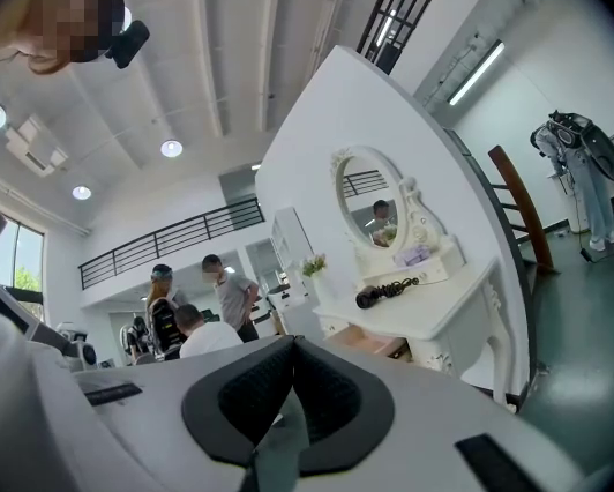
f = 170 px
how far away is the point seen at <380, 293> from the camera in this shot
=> 0.67 metres
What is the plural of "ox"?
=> Oxen
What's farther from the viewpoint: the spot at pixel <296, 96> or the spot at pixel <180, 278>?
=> the spot at pixel <296, 96>
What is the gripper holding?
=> Nothing that can be seen
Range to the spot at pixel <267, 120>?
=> 4.86 metres
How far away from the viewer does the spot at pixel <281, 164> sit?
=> 2.06 metres
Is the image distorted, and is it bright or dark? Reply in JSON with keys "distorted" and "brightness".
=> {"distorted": true, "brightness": "bright"}
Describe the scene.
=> A wide-angle view shows a bright, high-ceilinged room with white walls and a railed upper level. A white vanity table with an ornate oval mirror stands to the right of centre, with a dark object on top and a drawer open. Several people are gathered in the background on the left, and a dark gripper is in the foreground.
